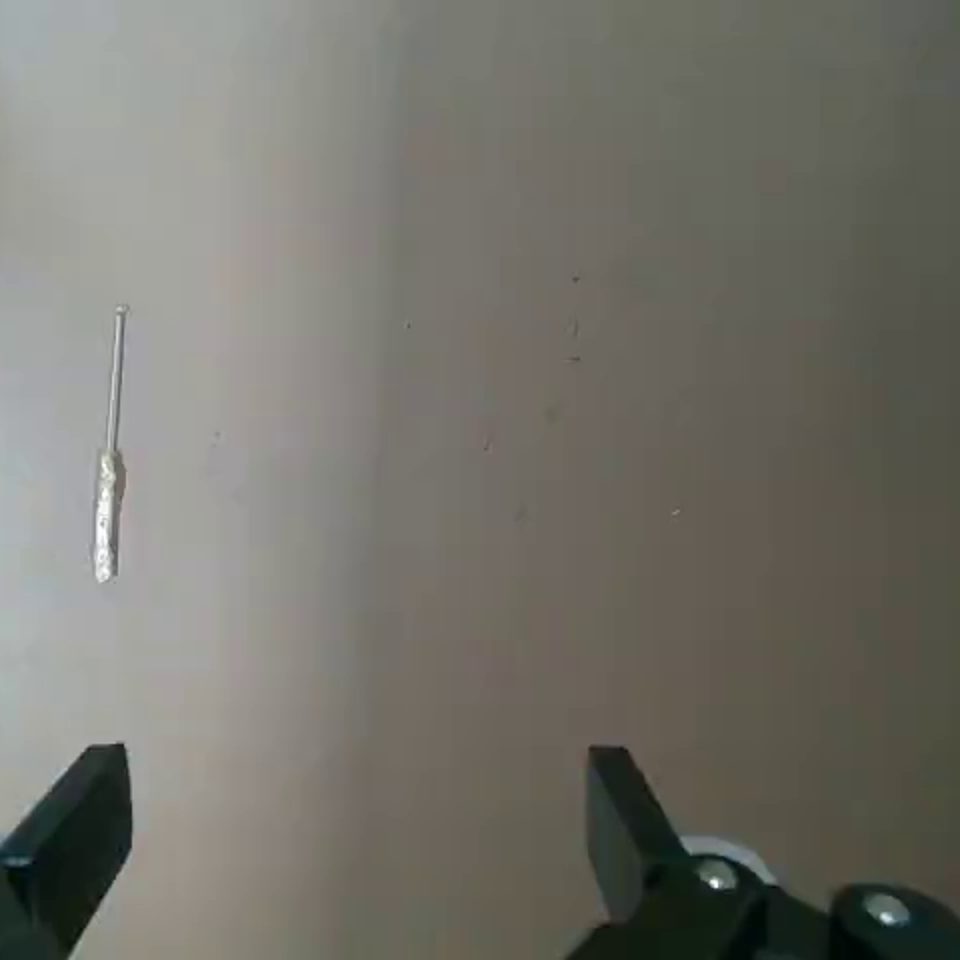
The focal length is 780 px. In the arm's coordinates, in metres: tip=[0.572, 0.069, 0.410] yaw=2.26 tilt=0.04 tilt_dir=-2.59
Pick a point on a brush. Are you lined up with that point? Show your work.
Brush: at (111, 469)
Where the gripper would land: (394, 514)
Offset right in the picture ≈ -0.202 m
Offset up in the picture ≈ 0.034 m
Picture right, in the arm's axes = (cos(yaw), sin(yaw)) = (cos(2.26), sin(2.26)) = (-0.636, 0.772)
Picture up, in the arm's axes = (-sin(yaw), cos(yaw)) = (-0.772, -0.636)
Move = offset right × picture right + offset up × picture up = -0.202 × (-0.636, 0.772) + 0.034 × (-0.772, -0.636) = (0.102, -0.178) m
Goal = tip + move = (0.572, 0.069) + (0.102, -0.178) = (0.674, -0.109) m
Length of the move = √(0.102² + (-0.178)²) = 0.205 m
Lined up (within 0.02 m)? 0.205 ≥ 0.02, so no
